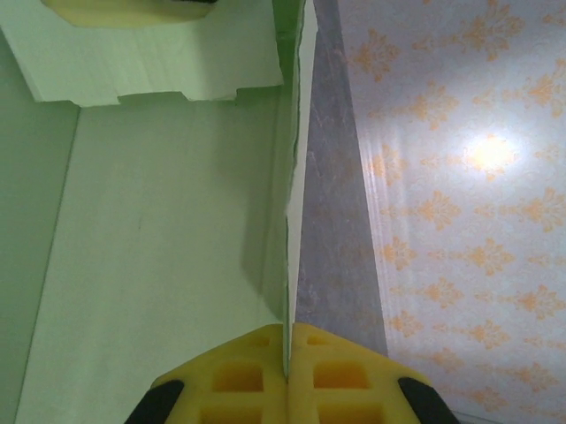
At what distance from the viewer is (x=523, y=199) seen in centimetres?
42.3

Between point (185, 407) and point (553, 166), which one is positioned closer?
point (185, 407)

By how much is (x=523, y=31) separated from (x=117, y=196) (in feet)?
1.376

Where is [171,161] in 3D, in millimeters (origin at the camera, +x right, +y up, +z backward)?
(-43, 18, -129)

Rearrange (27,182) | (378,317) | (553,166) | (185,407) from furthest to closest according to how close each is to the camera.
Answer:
(378,317) > (553,166) > (27,182) > (185,407)

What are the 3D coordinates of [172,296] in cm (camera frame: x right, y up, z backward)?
(-4.1, -3.2, -12.4)

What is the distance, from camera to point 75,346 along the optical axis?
0.125 metres

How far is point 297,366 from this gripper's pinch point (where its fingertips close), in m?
0.026

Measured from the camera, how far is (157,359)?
0.122 meters

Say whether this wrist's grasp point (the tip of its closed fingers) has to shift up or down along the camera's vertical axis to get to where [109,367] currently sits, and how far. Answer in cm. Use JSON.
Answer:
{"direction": "down", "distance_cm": 2.2}

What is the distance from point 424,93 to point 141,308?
40.7 cm

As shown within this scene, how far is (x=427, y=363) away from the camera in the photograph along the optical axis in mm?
606

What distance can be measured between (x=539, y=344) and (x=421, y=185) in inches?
11.65

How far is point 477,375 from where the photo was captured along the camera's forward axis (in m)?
0.572

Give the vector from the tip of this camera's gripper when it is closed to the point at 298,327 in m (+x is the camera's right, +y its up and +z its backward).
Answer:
(0.003, 0.006, 0.007)

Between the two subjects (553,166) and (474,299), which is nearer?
(553,166)

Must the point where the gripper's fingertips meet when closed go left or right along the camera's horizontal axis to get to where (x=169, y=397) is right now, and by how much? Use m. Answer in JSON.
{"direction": "left", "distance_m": 0.021}

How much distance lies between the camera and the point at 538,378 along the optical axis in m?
0.525

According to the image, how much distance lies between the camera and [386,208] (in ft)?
1.663

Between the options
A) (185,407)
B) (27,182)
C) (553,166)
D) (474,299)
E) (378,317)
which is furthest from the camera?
(378,317)

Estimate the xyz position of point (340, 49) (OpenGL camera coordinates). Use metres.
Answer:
(0.065, 0.194, -0.418)

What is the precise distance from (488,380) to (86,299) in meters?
0.649

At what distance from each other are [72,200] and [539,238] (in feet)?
1.663

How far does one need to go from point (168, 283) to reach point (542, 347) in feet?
1.923

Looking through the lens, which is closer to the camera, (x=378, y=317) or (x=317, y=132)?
(x=317, y=132)

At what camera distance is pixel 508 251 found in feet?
1.507

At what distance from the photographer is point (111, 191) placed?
0.130 meters
